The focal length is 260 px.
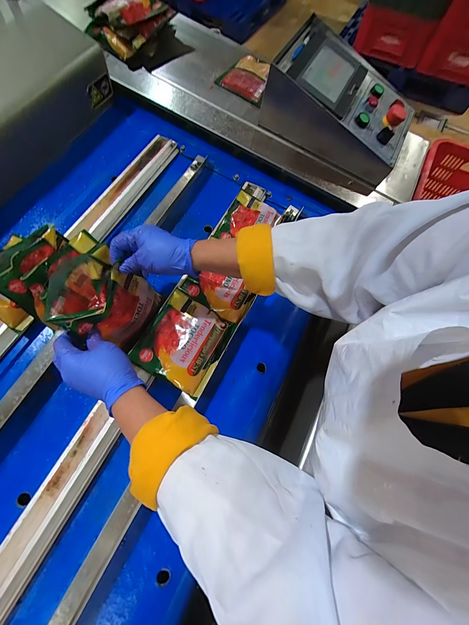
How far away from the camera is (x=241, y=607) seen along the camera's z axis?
6.38 inches

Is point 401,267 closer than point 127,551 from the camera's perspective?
Yes

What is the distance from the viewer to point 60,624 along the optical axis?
0.321 metres

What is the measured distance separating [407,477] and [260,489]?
0.396 ft

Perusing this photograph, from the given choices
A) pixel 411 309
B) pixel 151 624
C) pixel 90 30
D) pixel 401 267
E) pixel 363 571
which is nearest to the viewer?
pixel 363 571

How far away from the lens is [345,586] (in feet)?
0.479

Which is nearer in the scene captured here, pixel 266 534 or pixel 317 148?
pixel 266 534

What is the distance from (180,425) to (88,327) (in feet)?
0.669

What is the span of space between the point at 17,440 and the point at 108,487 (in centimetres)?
15.1

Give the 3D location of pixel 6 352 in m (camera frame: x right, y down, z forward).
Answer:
(-0.360, 0.063, 0.402)

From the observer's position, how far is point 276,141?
0.591 meters

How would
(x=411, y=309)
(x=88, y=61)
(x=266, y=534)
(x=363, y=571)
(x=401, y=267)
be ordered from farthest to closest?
1. (x=88, y=61)
2. (x=401, y=267)
3. (x=411, y=309)
4. (x=266, y=534)
5. (x=363, y=571)

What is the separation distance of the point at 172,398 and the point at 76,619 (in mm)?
284

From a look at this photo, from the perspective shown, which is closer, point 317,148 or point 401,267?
point 401,267

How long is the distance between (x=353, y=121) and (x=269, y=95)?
18.5cm

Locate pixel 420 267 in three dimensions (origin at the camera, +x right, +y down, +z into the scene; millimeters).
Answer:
(168, -41, 232)

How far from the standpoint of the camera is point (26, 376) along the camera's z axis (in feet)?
1.318

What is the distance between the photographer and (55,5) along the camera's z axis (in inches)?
27.61

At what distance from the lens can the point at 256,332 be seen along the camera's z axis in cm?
48.6

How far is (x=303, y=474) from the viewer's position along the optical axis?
263 millimetres

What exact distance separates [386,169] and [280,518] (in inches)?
25.90

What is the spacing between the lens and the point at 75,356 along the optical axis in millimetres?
318

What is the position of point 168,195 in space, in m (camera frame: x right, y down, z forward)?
(-0.142, -0.250, 0.548)
